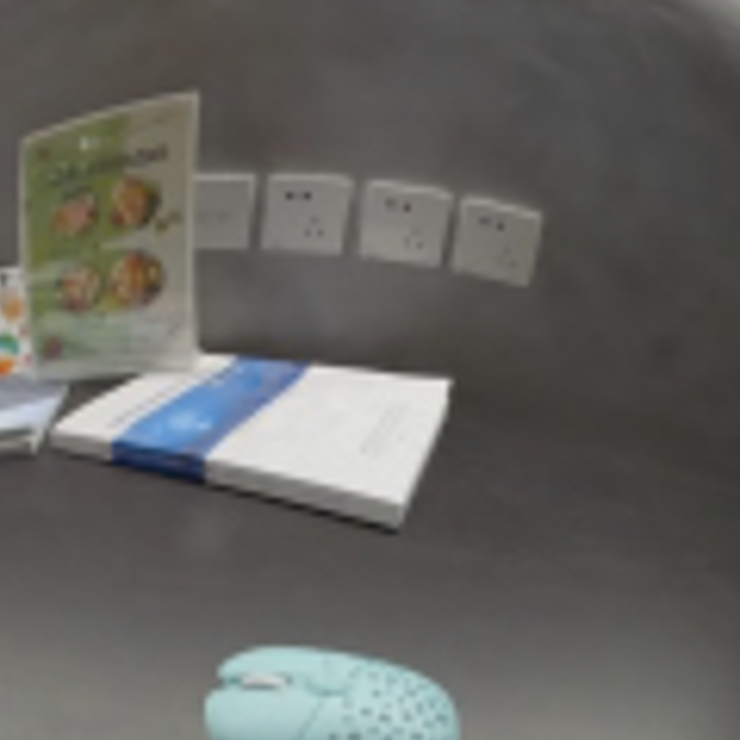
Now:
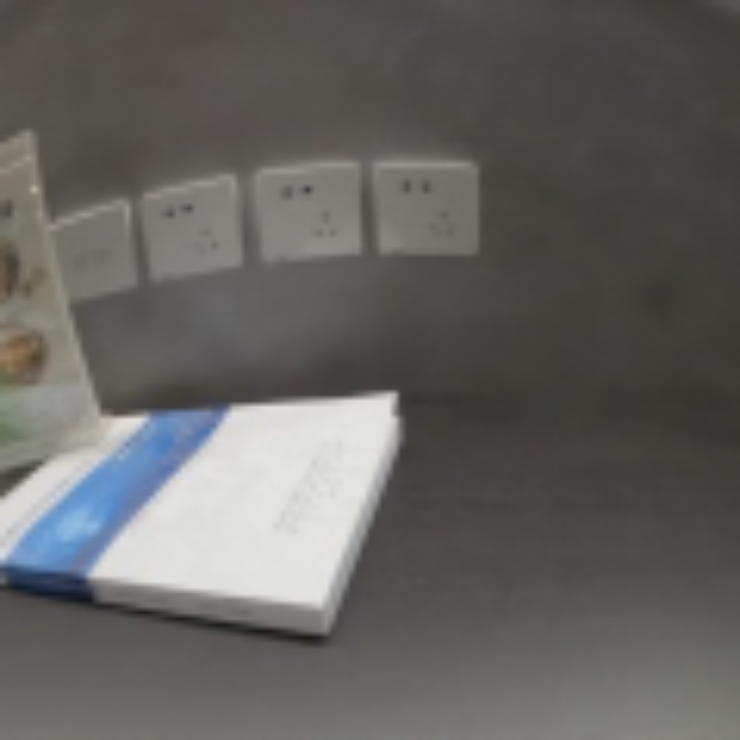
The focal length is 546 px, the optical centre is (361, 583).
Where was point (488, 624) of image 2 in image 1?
[512, 543]
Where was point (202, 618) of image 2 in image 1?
[296, 505]
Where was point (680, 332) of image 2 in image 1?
[678, 378]
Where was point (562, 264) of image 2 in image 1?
[593, 307]
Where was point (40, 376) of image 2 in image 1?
[151, 302]
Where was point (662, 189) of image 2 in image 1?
[685, 261]
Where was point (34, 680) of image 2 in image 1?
[147, 527]
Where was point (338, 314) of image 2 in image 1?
[409, 310]
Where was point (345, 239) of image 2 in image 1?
[427, 252]
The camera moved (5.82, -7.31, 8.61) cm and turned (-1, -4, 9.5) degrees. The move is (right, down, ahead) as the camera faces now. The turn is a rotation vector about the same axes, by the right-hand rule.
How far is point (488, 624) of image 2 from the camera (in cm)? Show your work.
Match in image 1: (512, 543)
Lens distortion: small
With the camera's turn undone = (512, 543) rotated by (1, 4, -9.5) degrees = (544, 504)
Disparity in y = 504 − 624 = -120 px
Pixels from centre = 504 − 583 = -79 px
Depth = (focal length × move down − pixels from centre × move ahead) / disparity = (546 × (-7.31) − (-79) × 8.61) / (-120) = (-3991.26 − (-680.19)) / (-120) = -3311.07 / (-120) = 27.6 cm
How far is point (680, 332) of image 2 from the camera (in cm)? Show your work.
Match in image 1: (678, 378)
Lens distortion: too large to triangulate
Estimated depth ≈ 43.5 cm
